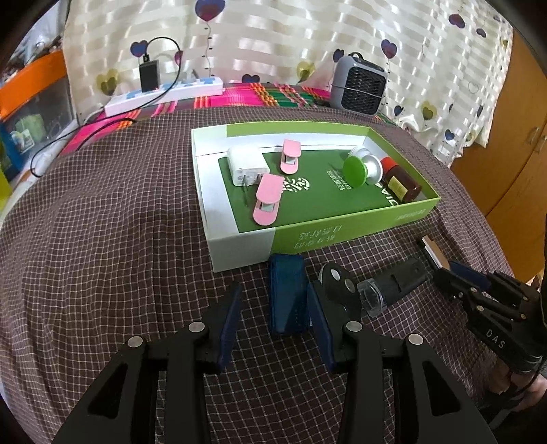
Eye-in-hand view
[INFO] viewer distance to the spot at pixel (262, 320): 12 cm.
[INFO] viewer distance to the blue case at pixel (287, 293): 12 cm.
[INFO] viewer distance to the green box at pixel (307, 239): 14 cm.
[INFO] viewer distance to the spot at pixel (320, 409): 9 cm.
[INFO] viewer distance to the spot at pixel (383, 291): 12 cm.
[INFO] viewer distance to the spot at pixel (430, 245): 17 cm.
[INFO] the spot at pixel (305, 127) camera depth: 23 cm.
